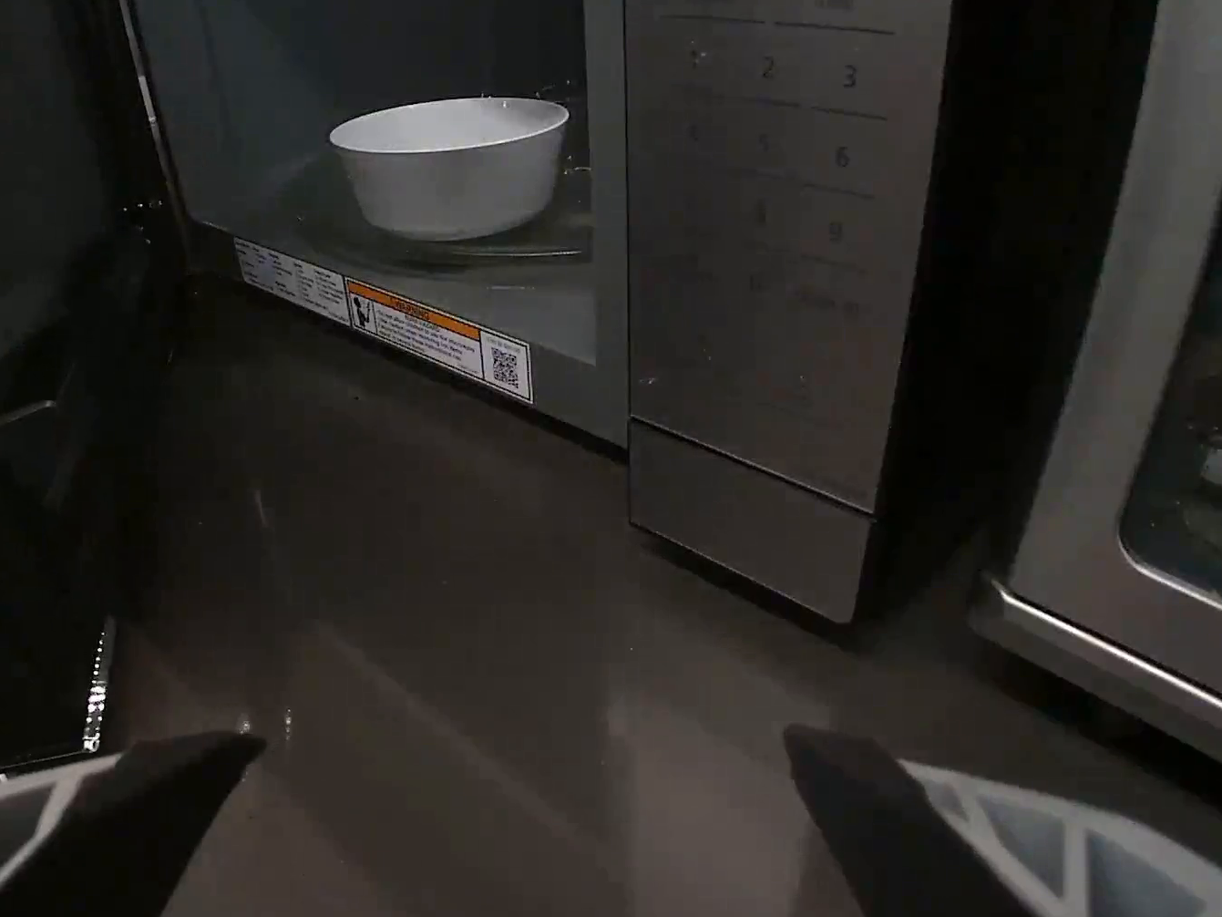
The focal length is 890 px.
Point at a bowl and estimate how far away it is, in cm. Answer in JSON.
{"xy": [447, 163], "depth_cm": 38.8}
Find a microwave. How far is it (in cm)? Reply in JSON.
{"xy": [744, 5], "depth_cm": 19.2}
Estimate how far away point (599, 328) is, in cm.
33.1
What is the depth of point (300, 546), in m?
0.337
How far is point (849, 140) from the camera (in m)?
0.190
